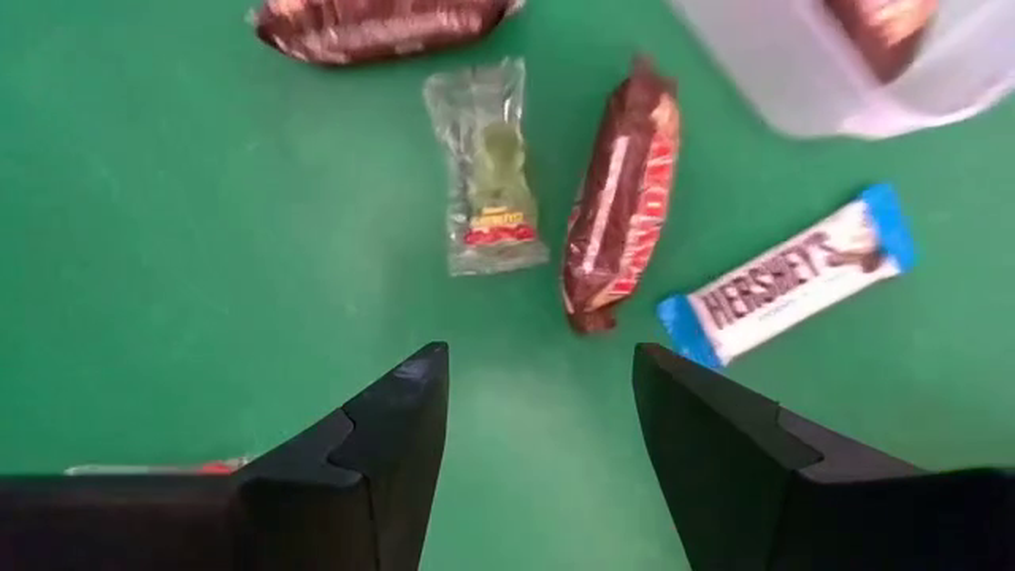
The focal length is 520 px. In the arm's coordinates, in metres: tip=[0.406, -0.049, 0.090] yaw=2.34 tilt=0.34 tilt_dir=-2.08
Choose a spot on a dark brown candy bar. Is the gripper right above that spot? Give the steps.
Dark brown candy bar: pixel (619, 216)
Spot straight below the gripper: (557, 323)
Gap right in the image ≈ 0.019 m
Gap up in the image ≈ 0.038 m
Image right, in the arm's axes = (cos(yaw), sin(yaw)) = (cos(2.34), sin(2.34)) = (-0.696, 0.718)
Image up, in the arm's axes = (-sin(yaw), cos(yaw)) = (-0.718, -0.696)
Move = gap right × image right + gap up × image up = 0.019 × (-0.696, 0.718) + 0.038 × (-0.718, -0.696) = (-0.041, -0.013) m
New position = tip + move = (0.406, -0.049) + (-0.041, -0.013) = (0.365, -0.062) m
Length of the move = √((-0.041)² + (-0.013)²) = 0.043 m
Lined up (within 0.02 m)? 0.043 ≥ 0.02, so no
